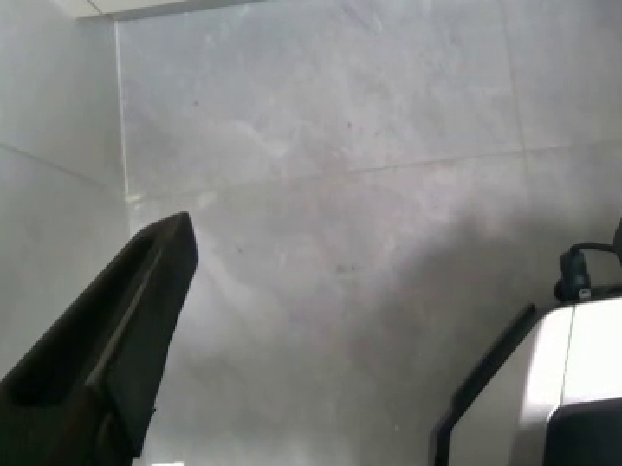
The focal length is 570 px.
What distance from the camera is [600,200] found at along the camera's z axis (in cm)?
72.3

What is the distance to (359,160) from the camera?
788 mm

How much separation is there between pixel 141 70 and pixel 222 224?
0.819 feet

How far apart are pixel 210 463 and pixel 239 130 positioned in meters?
0.46

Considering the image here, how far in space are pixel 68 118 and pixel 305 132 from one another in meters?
0.30

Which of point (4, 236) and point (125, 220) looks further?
point (125, 220)

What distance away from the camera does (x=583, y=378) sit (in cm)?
50.2

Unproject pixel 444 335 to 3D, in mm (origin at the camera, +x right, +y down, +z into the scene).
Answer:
(176, 135, 738)

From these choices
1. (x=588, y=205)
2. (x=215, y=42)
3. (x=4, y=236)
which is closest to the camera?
(x=4, y=236)

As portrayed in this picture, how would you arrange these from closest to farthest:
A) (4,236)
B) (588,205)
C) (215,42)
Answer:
(4,236)
(588,205)
(215,42)

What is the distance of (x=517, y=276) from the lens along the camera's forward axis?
73.1 centimetres

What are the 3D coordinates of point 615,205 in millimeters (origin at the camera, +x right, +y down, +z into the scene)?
(401, -37, 717)

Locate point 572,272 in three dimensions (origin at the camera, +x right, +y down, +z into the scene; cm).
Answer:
(25.5, 3.8, 53.3)

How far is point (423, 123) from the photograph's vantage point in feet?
2.56

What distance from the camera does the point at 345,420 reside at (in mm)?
748

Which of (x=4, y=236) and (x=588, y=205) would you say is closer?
(x=4, y=236)

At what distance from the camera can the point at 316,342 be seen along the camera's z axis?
30.26 inches

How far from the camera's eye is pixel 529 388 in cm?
51.0

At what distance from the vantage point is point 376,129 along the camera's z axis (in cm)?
78.9

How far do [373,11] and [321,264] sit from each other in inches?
14.32

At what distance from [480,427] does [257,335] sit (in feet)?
1.17

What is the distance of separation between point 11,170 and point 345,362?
0.45 metres
